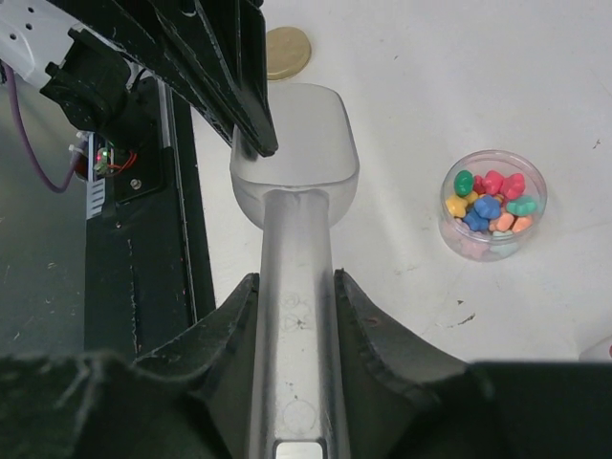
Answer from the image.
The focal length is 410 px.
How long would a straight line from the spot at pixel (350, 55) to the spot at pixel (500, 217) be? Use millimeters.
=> 284 mm
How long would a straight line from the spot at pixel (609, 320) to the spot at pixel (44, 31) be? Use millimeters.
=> 577 mm
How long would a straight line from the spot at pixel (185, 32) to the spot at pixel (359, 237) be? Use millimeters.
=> 280 mm
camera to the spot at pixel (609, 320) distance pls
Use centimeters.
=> 33.5 cm
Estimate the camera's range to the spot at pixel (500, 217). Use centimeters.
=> 36.5 cm
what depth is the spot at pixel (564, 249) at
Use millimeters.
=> 366 mm
